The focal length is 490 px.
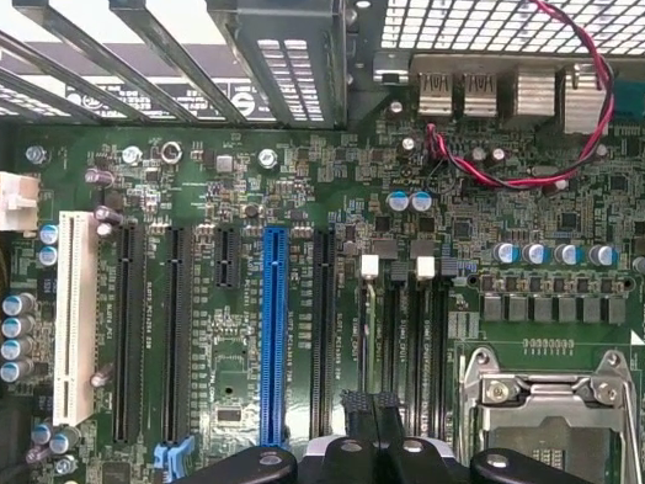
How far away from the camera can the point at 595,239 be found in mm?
203

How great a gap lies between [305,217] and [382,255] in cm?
3.7

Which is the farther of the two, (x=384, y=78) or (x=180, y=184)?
(x=180, y=184)

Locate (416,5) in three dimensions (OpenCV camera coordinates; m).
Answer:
(0.027, -0.068, 0.136)

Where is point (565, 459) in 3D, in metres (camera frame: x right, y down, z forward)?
(0.103, 0.093, 0.202)

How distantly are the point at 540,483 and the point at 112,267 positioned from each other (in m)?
0.186

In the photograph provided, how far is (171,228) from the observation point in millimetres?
203

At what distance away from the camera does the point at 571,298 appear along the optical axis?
19.8 cm

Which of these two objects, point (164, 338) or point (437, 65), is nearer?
point (437, 65)

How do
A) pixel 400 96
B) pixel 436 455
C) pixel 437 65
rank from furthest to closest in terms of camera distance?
pixel 400 96
pixel 437 65
pixel 436 455

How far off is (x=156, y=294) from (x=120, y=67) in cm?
10.3

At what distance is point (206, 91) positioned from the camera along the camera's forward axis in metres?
0.162

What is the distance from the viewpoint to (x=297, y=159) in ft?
0.688

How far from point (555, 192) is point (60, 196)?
212 millimetres

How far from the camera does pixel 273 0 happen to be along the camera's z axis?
99 millimetres

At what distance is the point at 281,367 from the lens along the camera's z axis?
204 mm

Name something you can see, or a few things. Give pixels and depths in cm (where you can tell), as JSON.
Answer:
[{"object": "red-black wire", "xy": [533, 182]}, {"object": "processor socket", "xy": [558, 408], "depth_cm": 19.7}]

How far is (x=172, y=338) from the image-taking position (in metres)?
0.207
